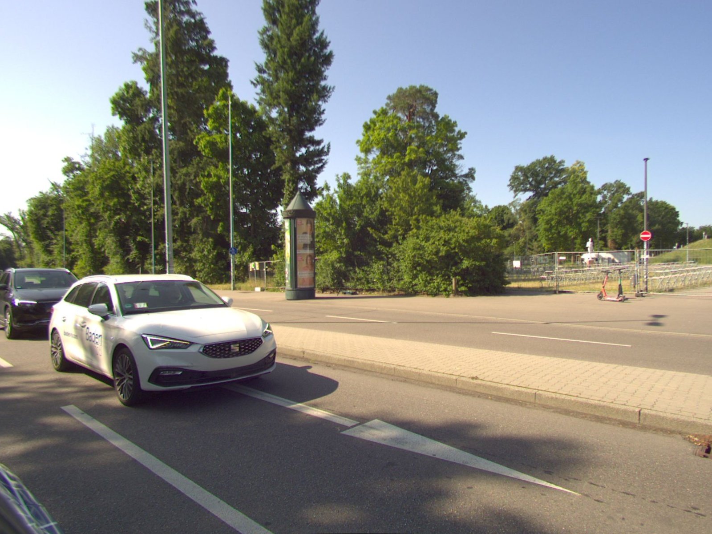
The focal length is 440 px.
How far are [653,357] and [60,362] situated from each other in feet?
31.4

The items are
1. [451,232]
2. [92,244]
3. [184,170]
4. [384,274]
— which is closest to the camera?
[451,232]

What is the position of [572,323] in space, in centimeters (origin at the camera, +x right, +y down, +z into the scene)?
(629, 160, 1276)

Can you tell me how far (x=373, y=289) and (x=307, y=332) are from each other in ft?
48.7

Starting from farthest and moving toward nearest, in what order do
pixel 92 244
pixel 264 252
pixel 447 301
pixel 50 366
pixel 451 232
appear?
pixel 92 244 → pixel 264 252 → pixel 451 232 → pixel 447 301 → pixel 50 366

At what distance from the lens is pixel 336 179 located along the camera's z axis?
26330 mm

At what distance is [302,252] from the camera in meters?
22.1

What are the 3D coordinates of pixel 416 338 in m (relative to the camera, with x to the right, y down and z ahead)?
(1.37, 1.57, 10.00)

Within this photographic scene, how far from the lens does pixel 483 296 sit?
21615mm

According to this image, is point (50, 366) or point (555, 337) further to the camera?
point (555, 337)

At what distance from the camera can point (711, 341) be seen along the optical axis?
9373 mm

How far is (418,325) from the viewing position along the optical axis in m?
12.6

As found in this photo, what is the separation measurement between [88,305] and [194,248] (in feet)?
137

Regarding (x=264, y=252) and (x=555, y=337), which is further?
(x=264, y=252)

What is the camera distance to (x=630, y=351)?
26.3ft

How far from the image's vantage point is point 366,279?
2514 cm

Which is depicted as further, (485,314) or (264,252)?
(264,252)

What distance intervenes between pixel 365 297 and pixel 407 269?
2695mm

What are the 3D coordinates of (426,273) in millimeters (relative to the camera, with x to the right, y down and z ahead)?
(3573, 294, 22319)

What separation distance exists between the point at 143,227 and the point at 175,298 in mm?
43211

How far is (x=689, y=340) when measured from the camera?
9.62m

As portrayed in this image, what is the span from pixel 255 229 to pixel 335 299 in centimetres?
1796

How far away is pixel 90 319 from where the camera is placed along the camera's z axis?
18.7 ft
